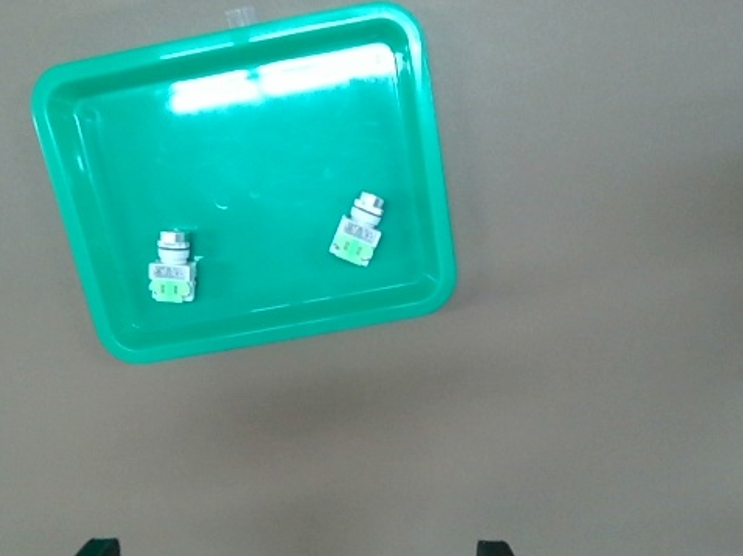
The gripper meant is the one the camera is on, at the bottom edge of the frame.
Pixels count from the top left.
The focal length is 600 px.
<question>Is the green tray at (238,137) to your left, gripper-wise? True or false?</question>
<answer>True.</answer>
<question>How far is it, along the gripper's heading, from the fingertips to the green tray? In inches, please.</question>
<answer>~15in.</answer>
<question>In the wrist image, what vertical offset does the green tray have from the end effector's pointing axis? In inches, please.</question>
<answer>8in up.</answer>
